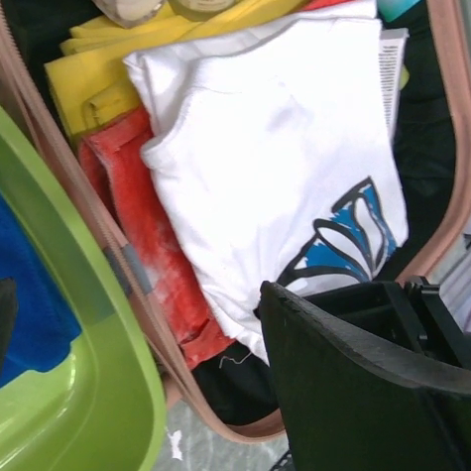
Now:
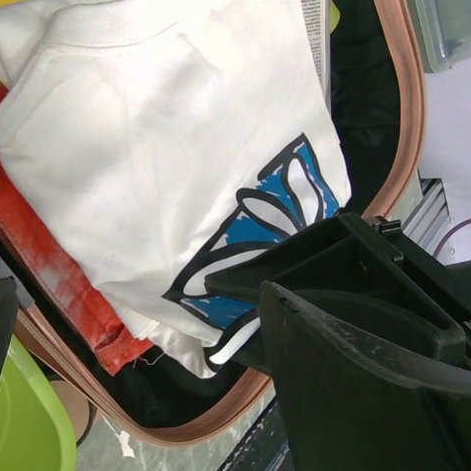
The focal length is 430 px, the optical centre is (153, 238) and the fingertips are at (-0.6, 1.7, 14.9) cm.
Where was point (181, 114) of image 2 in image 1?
[277, 150]
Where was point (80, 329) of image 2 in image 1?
[170, 324]
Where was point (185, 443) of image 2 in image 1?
[253, 439]
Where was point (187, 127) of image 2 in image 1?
[281, 161]
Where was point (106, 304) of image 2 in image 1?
[198, 305]
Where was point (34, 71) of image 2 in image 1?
[188, 109]
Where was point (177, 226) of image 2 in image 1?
[268, 245]
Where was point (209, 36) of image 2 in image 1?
[303, 86]
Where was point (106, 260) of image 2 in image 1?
[215, 267]
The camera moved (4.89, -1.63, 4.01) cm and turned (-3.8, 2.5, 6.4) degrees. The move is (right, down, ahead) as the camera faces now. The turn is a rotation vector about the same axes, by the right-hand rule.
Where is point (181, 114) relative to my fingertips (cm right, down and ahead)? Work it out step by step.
Match in image 1: (277, 150)
Lens distortion: small
With the camera's turn undone = (277, 150) rotated by (3.8, -2.5, -6.4) degrees = (247, 109)
Disparity in x = 247 - 181 = 66 px
Pixels from centre = 247 - 153 = 94 px
Depth = (focal length * move right - pixels from centre * move ahead) / disparity = (430 * 4.89 - 94 * 4.01) / 66 = (2102.7 - 376.94) / 66 = 1725.76 / 66 = 26.1 cm
Right of the camera = (x - centre x) * depth / focal length = (181 - 153) * 26.1 / 430 = 1.7 cm
Down from the camera = (y - centre y) * depth / focal length = (114 - 238) * 26.1 / 430 = -7.5 cm
Offset = (right, down, depth) - fingertips = (1.7, -7.5, 26.1) - (-0.6, 1.7, 14.9) = (2.3, -9.2, 11.2) cm
Would the fingertips close on that exact spot? no
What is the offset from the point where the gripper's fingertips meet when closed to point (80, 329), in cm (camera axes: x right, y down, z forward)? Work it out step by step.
Match in image 1: (170, 324)
Lens distortion: small
With the camera's turn undone = (170, 324) rotated by (3.8, -2.5, -6.4) degrees = (159, 293)
Disparity in x = 159 - 80 = 79 px
Pixels from centre = 159 - 153 = 6 px
Depth = (focal length * move right - pixels from centre * move ahead) / disparity = (430 * 4.89 - 6 * 4.01) / 79 = (2102.7 - 24.06) / 79 = 2078.64 / 79 = 26.3 cm
Right of the camera = (x - centre x) * depth / focal length = (80 - 153) * 26.3 / 430 = -4.5 cm
Down from the camera = (y - centre y) * depth / focal length = (329 - 238) * 26.3 / 430 = 5.6 cm
Offset = (right, down, depth) - fingertips = (-4.5, 5.6, 26.3) - (-0.6, 1.7, 14.9) = (-3.9, 3.9, 11.4) cm
Would the fingertips close on that exact spot? no
